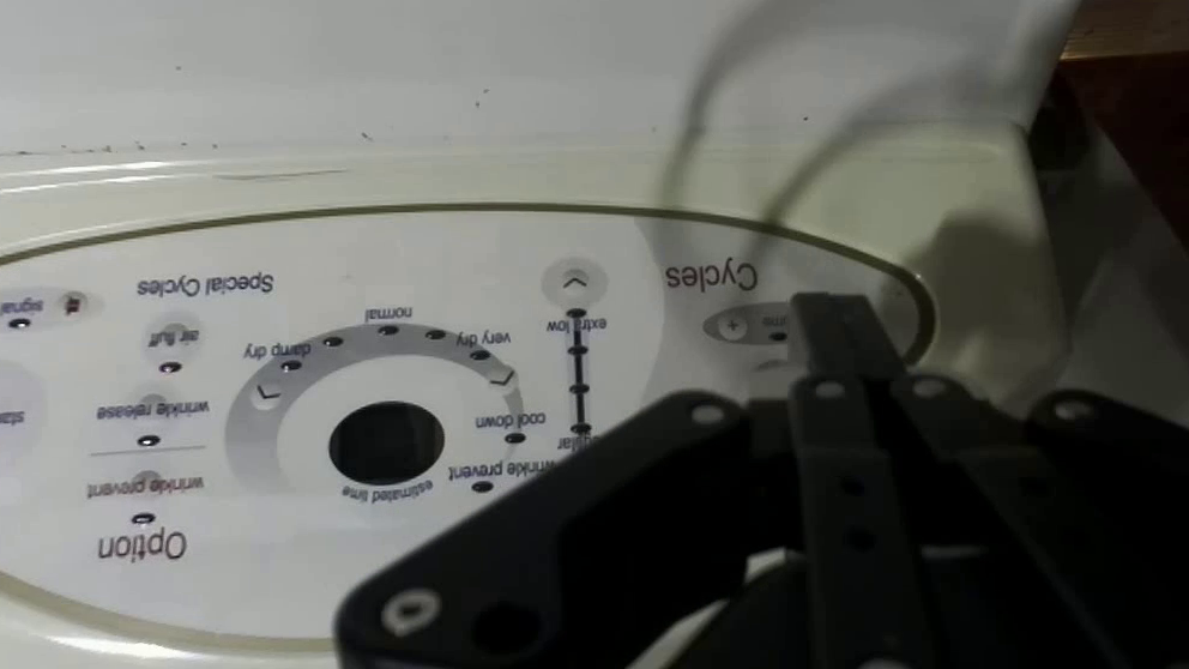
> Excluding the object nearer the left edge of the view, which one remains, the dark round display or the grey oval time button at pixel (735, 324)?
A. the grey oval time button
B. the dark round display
A
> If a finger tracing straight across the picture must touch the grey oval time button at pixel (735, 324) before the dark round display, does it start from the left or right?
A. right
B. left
A
